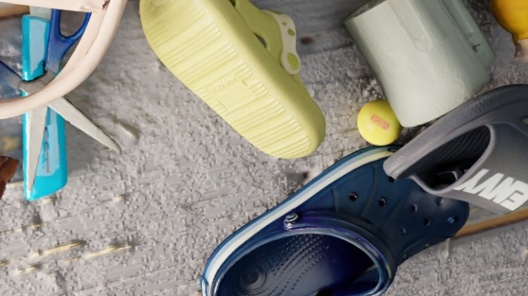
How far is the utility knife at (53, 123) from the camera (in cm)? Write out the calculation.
Edges: (40, 8), (46, 196)
True span parallel to the image plane ≈ 14.5 cm
Span in pixels = √((46 − 40)² + (196 − 8)²) = 188 px
Focal length ≈ 870 px
Distance from the camera = focal length × true span ÷ span in pixels = 870 × 14.5 ÷ 188 = 67.1 cm
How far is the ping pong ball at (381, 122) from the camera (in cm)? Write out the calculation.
Edges: (380, 99), (380, 146)
True span parallel to the image plane ≈ 4.1 cm
Span in pixels = 146 − 99 = 47 px
Distance from the camera = focal length × true span ÷ span in pixels = 870 × 4.1 ÷ 47 = 75.9 cm
